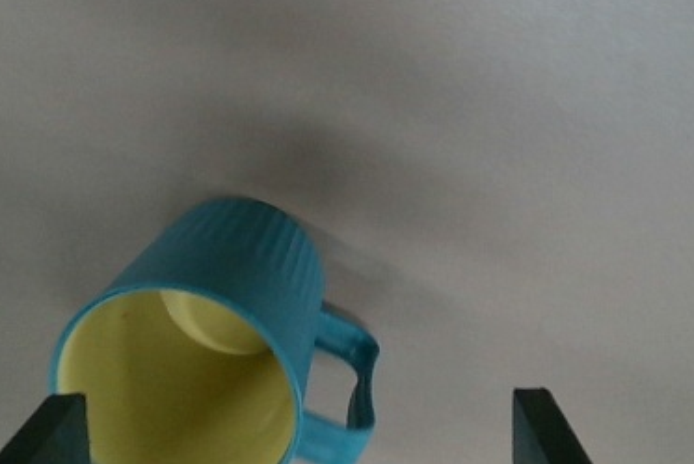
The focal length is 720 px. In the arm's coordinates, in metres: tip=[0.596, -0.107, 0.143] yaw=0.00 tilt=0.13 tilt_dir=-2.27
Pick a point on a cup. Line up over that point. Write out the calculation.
Cup: pixel (188, 356)
Where the gripper would land: (348, 210)
Gap right in the picture ≈ -0.067 m
Gap up in the picture ≈ -0.061 m
Picture right, in the arm's axes = (cos(yaw), sin(yaw)) = (cos(0.00), sin(0.00)) = (1.000, 0.000)
Picture up, in the arm's axes = (-sin(yaw), cos(yaw)) = (0.000, 1.000)
Move = gap right × picture right + gap up × picture up = -0.067 × (1.000, 0.000) + (-0.061) × (0.000, 1.000) = (-0.067, -0.061) m
Goal = tip + move = (0.596, -0.107) + (-0.067, -0.061) = (0.529, -0.168) m
Length of the move = √((-0.067)² + (-0.061)²) = 0.091 m
Lined up already (within 0.02 m)? 0.091 ≥ 0.02, so no
